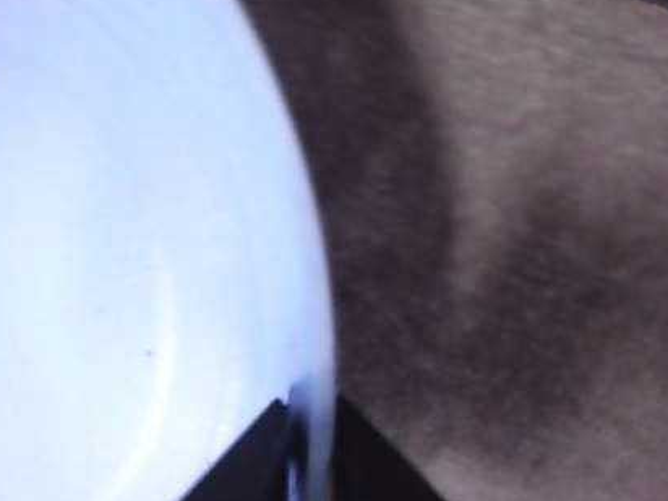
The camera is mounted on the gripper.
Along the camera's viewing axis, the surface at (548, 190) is eleven centimetres out.
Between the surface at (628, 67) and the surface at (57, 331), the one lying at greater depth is the surface at (57, 331).
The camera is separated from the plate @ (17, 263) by fifteen centimetres.
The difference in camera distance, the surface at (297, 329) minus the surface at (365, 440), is two centimetres.
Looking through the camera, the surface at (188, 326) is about fourteen centimetres away.
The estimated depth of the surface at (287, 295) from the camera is thirteen centimetres.
